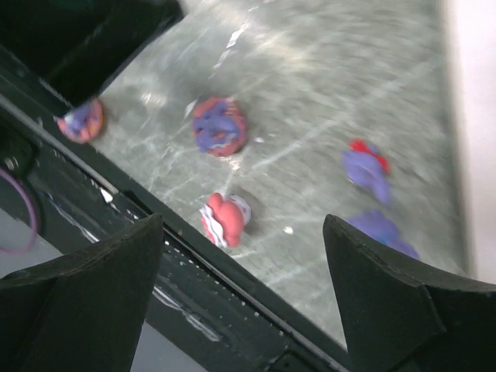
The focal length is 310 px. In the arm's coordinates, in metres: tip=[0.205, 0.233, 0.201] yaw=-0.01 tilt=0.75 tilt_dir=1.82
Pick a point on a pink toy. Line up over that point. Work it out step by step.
Pink toy: pixel (226, 215)
Where the gripper would land: (291, 173)
Offset right in the image ≈ -0.057 m
Offset up in the image ≈ -0.037 m
Image right, in the arm's axes = (cos(yaw), sin(yaw)) = (cos(-0.01), sin(-0.01)) = (1.000, -0.010)
Image up, in the arm's axes = (-sin(yaw), cos(yaw)) = (0.010, 1.000)
Move = offset right × image right + offset up × image up = -0.057 × (1.000, -0.010) + (-0.037) × (0.010, 1.000) = (-0.057, -0.036) m
Goal = tip + move = (0.205, 0.233) + (-0.057, -0.036) = (0.148, 0.197) m
Length of the move = √((-0.057)² + (-0.036)²) = 0.067 m
Already lined up (within 0.02 m)? 0.067 ≥ 0.02, so no
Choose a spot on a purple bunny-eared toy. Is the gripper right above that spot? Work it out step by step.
Purple bunny-eared toy: pixel (370, 222)
Where the gripper would land: (291, 173)
Offset right in the image ≈ 0.081 m
Offset up in the image ≈ -0.039 m
Image right, in the arm's axes = (cos(yaw), sin(yaw)) = (cos(-0.01), sin(-0.01)) = (1.000, -0.010)
Image up, in the arm's axes = (-sin(yaw), cos(yaw)) = (0.010, 1.000)
Move = offset right × image right + offset up × image up = 0.081 × (1.000, -0.010) + (-0.039) × (0.010, 1.000) = (0.081, -0.040) m
Goal = tip + move = (0.205, 0.233) + (0.081, -0.040) = (0.286, 0.193) m
Length of the move = √(0.081² + (-0.040)²) = 0.090 m
Lined up (within 0.02 m)? 0.090 ≥ 0.02, so no
